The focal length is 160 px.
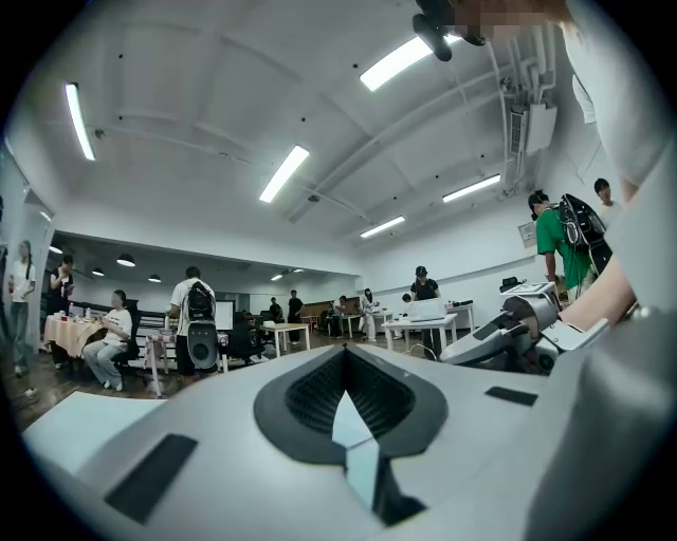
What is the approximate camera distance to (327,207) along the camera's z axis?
3774 millimetres

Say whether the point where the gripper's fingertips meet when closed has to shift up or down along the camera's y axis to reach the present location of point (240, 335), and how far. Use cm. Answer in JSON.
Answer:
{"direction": "down", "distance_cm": 111.4}

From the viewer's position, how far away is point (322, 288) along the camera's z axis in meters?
6.407

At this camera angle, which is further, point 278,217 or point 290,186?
point 278,217

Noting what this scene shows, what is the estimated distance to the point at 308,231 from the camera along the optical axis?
4.296 m

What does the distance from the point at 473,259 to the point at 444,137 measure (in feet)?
9.571

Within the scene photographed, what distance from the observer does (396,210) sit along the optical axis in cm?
387.5

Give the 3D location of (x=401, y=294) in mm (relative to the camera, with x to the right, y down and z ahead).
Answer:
(1821, 821, 4656)

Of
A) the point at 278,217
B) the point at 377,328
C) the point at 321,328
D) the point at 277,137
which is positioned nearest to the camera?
the point at 277,137

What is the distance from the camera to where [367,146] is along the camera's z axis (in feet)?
7.220

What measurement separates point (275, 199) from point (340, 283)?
12.332 feet

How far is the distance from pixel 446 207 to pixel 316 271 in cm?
393.4

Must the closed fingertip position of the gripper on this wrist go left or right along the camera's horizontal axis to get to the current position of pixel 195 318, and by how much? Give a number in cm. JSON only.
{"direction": "left", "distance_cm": 128.7}

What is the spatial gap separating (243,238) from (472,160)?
16.360 ft

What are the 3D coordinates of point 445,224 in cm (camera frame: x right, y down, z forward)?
(291.2, -120.0, 393.0)

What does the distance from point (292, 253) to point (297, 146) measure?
258.0cm

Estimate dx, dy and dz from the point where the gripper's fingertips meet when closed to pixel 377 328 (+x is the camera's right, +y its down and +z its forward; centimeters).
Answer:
(109.8, 184.1, 461.9)

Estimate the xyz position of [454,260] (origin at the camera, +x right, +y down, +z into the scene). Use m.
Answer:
(2.981, -0.183, 3.719)

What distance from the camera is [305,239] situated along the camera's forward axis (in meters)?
4.168

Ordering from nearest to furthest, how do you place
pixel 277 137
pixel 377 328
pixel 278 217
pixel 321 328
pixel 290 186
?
pixel 277 137 < pixel 290 186 < pixel 278 217 < pixel 377 328 < pixel 321 328

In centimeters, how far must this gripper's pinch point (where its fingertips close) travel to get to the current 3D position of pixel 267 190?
261.6

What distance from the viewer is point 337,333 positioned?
5113 mm

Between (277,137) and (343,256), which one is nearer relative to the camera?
(277,137)

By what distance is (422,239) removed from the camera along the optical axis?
4367 mm

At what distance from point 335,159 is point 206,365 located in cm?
340.4

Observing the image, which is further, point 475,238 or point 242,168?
point 475,238

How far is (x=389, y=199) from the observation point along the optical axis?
3677 millimetres
